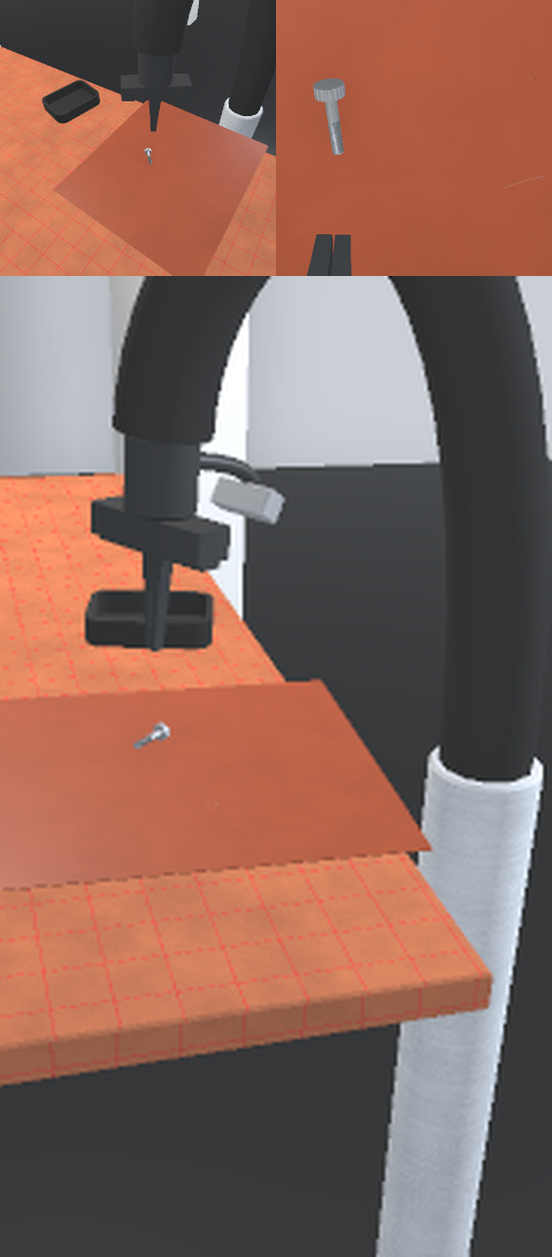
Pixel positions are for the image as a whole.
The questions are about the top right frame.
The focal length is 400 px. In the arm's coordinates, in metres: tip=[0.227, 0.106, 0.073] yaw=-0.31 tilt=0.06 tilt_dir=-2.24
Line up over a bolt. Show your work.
Bolt: at (331, 95)
Spot straight below the gripper: (350, 115)
Gap right in the image ≈ -0.008 m
Gap up in the image ≈ 0.017 m
Image right, in the arm's axes = (cos(yaw), sin(yaw)) = (cos(-0.31), sin(-0.31)) = (0.952, -0.305)
Image up, in the arm's axes = (-sin(yaw), cos(yaw)) = (0.305, 0.952)
Move = gap right × image right + gap up × image up = -0.008 × (0.952, -0.305) + 0.017 × (0.305, 0.952) = (-0.002, 0.019) m
Target = tip + move = (0.227, 0.106) + (-0.002, 0.019) = (0.225, 0.125) m
Distance to move = √((-0.002)² + 0.019²) = 0.019 m
Lined up before the move (within 0.02 m)? 0.019 < 0.02, so yes
